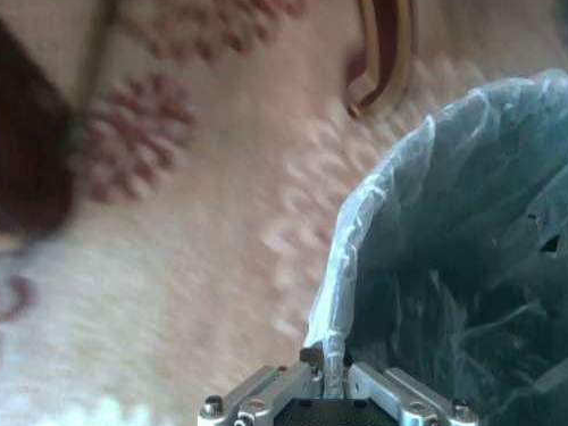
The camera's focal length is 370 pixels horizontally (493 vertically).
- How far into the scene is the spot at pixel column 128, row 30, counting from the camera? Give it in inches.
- Approx. 30.8 in.
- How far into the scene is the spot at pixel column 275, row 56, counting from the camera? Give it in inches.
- Approx. 26.4 in.
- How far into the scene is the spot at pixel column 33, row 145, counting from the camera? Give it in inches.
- Approx. 21.5 in.
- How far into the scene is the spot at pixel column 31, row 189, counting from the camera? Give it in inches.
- Approx. 21.1 in.
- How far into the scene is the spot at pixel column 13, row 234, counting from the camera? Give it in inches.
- Approx. 20.6 in.
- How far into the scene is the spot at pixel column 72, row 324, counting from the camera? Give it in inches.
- Approx. 21.1 in.
